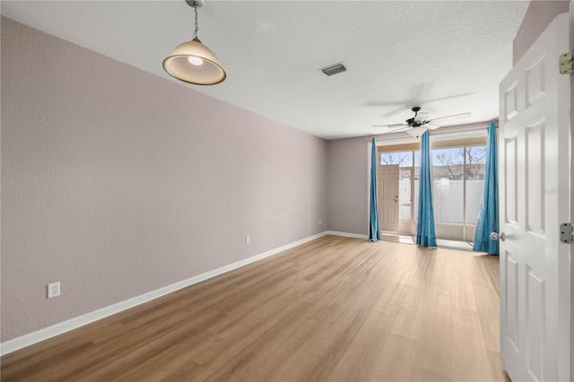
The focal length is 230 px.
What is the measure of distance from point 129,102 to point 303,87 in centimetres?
214

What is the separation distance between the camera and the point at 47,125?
205cm

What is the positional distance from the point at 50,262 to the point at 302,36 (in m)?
3.09

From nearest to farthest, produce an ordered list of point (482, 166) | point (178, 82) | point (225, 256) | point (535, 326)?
1. point (535, 326)
2. point (178, 82)
3. point (225, 256)
4. point (482, 166)

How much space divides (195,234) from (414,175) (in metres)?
5.76

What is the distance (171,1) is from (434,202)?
6677 millimetres

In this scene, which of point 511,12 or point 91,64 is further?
point 91,64

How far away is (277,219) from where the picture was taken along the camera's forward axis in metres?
4.82

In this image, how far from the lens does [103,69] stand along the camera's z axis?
2393mm

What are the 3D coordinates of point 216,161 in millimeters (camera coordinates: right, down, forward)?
(-1104, -457, 3551)

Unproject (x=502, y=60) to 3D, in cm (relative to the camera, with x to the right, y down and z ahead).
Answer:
(236, -143, 248)

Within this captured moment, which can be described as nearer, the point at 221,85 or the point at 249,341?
the point at 249,341

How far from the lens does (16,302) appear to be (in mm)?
1891

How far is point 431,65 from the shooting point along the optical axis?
2.59 m

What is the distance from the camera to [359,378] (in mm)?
1593

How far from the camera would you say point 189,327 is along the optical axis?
2.20 metres

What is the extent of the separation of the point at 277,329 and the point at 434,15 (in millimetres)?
3047

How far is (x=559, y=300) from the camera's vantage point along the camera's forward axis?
105cm

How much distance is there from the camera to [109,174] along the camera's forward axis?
2434 mm

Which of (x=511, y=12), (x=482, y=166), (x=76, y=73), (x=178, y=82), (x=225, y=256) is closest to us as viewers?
(x=511, y=12)

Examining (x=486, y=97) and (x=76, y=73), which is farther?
(x=486, y=97)

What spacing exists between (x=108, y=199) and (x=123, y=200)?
0.14 meters

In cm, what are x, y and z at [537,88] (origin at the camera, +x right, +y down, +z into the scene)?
(139, -57, 126)
